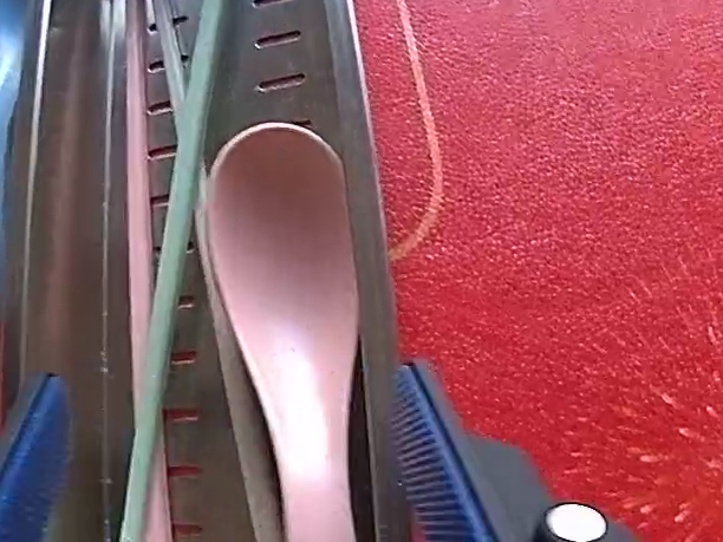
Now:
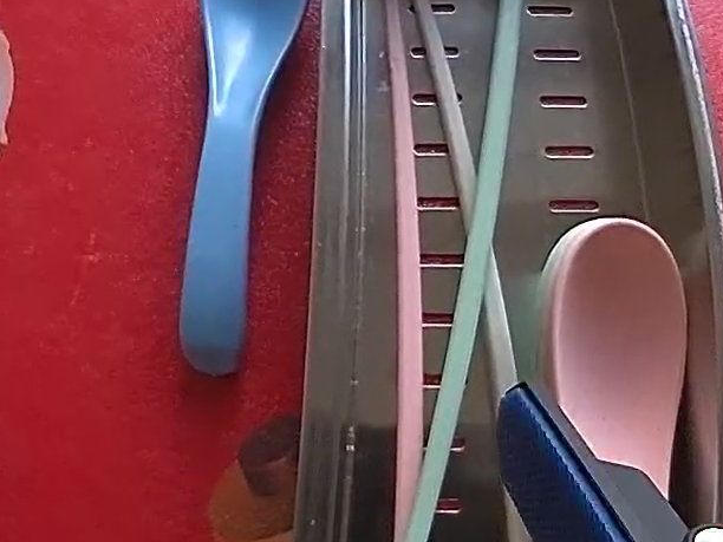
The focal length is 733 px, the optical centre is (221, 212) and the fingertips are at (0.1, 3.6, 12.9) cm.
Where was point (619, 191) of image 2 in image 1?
[328, 107]
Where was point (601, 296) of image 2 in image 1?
[255, 200]
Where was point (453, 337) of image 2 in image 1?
[161, 263]
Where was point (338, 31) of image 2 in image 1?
[41, 28]
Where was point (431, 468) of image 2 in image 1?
[149, 381]
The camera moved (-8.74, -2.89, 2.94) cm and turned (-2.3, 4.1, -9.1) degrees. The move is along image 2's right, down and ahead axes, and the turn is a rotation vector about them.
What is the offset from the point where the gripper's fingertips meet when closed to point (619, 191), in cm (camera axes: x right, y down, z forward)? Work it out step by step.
Same point in image 1: (328, 107)
Lens distortion: too large to triangulate
Depth ≈ 18.0 cm
Right of the camera ≈ 10.9 cm
Down from the camera ≈ -0.6 cm
Offset = (right, down, depth) - fingertips = (10.9, -0.6, 18.0) - (0.1, 3.6, 12.9) = (10.8, -4.2, 5.1) cm
Between the fingers? no
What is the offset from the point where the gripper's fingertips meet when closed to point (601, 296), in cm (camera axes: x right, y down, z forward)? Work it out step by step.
Same point in image 1: (255, 200)
Lens distortion: too large to triangulate
Depth ≈ 14.6 cm
Right of the camera ≈ 8.4 cm
Down from the camera ≈ 1.9 cm
Offset = (right, down, depth) - fingertips = (8.4, 1.9, 14.6) - (0.1, 3.6, 12.9) = (8.3, -1.7, 1.7) cm
Between the fingers? no
